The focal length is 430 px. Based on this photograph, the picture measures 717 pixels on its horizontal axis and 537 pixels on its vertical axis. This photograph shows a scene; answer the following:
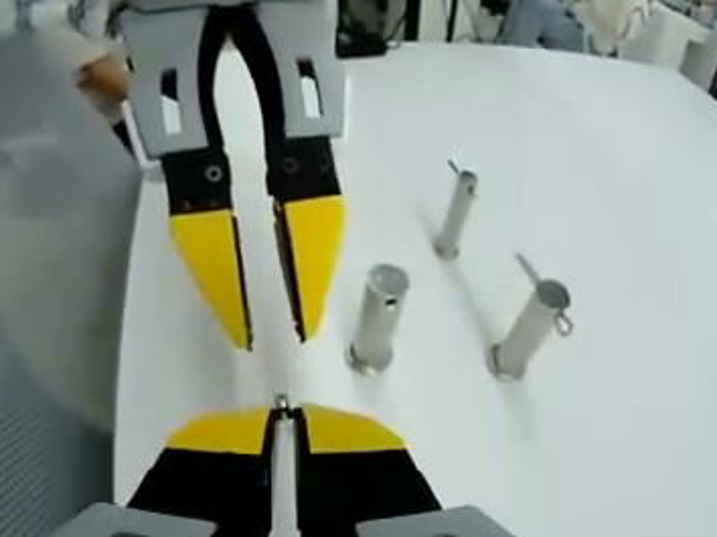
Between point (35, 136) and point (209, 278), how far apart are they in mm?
221

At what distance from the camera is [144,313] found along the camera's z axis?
0.778 feet

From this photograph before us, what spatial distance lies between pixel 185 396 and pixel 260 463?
0.145 meters

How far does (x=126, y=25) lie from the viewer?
12.3 centimetres

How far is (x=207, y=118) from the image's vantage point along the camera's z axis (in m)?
0.135

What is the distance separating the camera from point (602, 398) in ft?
0.746

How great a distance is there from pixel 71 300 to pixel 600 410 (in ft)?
1.097

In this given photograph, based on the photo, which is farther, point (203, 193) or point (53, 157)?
point (53, 157)

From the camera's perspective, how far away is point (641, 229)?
0.342m

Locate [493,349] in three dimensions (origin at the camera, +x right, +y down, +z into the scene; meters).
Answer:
(0.081, 0.049, 0.246)

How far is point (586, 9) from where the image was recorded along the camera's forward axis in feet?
5.153

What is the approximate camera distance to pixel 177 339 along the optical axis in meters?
0.228

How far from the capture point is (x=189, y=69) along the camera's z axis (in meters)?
0.130

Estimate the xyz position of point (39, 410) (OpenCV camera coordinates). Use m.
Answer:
(-0.169, 0.085, 0.181)

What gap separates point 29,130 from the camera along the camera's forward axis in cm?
22.2

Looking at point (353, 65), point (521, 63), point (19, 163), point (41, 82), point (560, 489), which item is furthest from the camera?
point (521, 63)

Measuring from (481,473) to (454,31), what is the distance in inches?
86.60

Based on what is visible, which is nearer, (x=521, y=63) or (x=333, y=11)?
(x=333, y=11)

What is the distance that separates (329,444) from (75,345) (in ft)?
0.687

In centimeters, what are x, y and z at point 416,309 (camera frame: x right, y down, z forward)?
(3.6, 2.5, 26.3)

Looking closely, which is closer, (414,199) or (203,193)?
(203,193)

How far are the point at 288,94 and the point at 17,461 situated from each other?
22.4cm

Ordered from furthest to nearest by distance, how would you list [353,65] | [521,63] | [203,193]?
[521,63], [353,65], [203,193]
